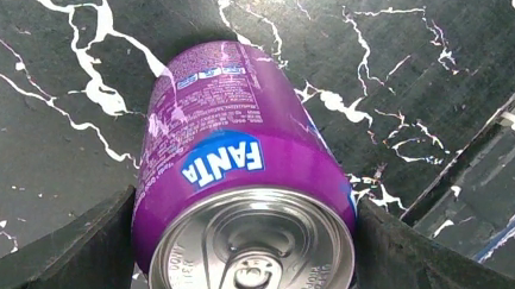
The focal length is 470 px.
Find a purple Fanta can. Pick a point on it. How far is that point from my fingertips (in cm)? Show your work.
Where the fingertips would meet: at (244, 206), depth: about 14.9 cm
Purple Fanta can: at (244, 215), depth: about 11.4 cm
Forward = object depth - fingertip depth = 11.4 - 14.9 = -3.5 cm
Right of the fingertips: about 0.0 cm
Down from the fingertips: about -0.2 cm
Straight-line distance = sqrt(forward^2 + right^2 + down^2) = sqrt((-3.5)^2 + 0.0^2 + (-0.2)^2) = 3.5 cm
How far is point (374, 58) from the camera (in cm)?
23.3
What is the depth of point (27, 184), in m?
0.22
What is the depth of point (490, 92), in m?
0.26
